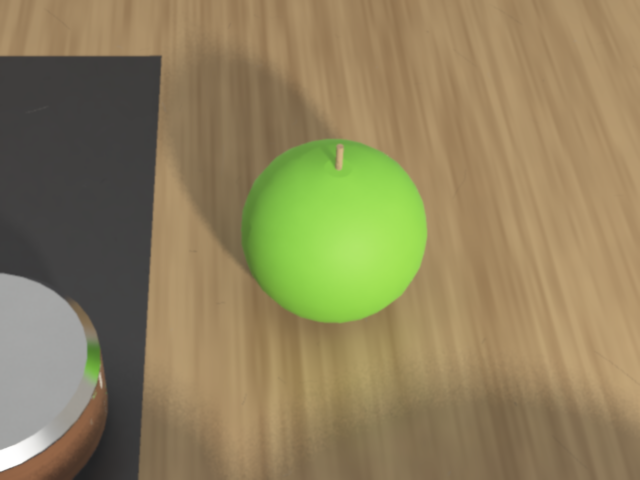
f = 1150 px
Report the depth value at the spot at pixel (316, 277). I need it in centimetres.
40.0 centimetres.
Report the depth value at the spot at pixel (301, 282). I need it in centimetres.
40.2 centimetres.
Report the depth value at the spot at pixel (156, 453). I need it in centimetres.
39.6 centimetres.
